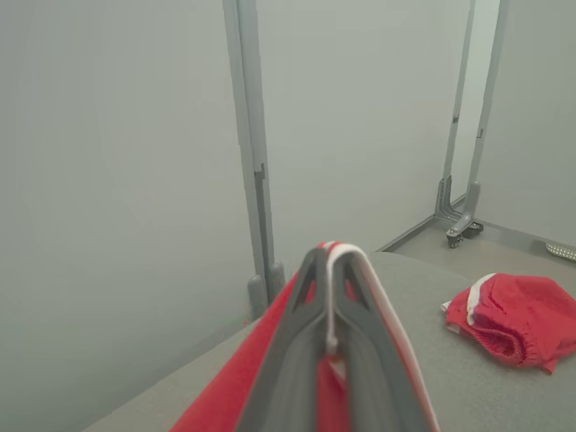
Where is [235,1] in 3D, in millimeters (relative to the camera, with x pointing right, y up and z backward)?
(-90, 370, -601)

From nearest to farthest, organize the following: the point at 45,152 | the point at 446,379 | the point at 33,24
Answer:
the point at 446,379, the point at 33,24, the point at 45,152

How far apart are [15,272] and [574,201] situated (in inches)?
51.72

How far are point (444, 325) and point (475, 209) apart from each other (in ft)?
2.727

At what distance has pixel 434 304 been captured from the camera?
0.502 m

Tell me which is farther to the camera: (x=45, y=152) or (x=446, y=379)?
(x=45, y=152)

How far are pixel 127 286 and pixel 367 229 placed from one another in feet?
2.475

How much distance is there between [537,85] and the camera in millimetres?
907

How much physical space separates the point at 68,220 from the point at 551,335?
0.686 m

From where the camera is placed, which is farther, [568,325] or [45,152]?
[45,152]

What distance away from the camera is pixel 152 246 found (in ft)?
2.145

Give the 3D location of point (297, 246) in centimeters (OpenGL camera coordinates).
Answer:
(2.7, -8.4, -94.4)

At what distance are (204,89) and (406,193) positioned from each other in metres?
0.887

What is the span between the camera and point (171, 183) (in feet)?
2.096

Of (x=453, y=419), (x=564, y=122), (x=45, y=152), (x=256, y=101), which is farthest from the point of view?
(x=564, y=122)

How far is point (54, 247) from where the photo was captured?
1.789 feet

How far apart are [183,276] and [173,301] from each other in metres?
0.052

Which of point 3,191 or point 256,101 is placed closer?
point 3,191

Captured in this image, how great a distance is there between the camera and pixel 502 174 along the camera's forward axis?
1048 mm

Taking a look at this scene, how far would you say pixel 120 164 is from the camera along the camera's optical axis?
0.571m

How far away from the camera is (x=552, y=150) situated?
0.940 meters

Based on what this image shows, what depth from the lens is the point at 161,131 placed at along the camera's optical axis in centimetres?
59.7

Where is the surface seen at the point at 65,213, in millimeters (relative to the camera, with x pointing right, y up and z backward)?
(-319, 3, -541)
